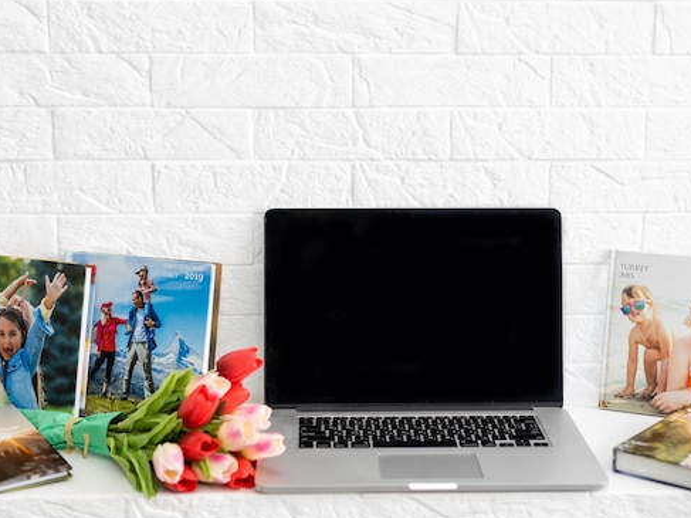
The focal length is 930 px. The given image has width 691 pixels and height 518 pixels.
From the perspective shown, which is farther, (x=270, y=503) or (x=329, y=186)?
(x=329, y=186)

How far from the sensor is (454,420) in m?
1.33

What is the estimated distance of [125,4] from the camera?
4.51 feet

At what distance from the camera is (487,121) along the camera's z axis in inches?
55.4

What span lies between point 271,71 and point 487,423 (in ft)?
2.00

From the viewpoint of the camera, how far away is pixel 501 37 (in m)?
1.39

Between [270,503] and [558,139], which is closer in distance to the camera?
[270,503]

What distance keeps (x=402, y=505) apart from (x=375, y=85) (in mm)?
623

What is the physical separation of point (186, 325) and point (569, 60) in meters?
0.71

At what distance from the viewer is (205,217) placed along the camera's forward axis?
1.43m

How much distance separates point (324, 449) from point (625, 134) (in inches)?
26.0

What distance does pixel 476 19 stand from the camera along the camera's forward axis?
138 cm

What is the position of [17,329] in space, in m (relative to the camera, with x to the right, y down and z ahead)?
(-0.49, 0.11, 1.41)

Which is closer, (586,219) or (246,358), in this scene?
(246,358)

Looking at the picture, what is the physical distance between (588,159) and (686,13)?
0.26m

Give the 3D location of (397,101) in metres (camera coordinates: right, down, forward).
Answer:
(0.08, -0.24, 1.40)

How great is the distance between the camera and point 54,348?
1.41 metres

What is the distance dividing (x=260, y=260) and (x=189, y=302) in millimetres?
126

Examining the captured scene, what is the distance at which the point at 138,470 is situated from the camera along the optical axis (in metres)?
1.14

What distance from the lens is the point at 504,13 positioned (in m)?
1.38

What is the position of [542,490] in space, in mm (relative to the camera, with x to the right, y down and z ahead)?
(242, 283, 1130)
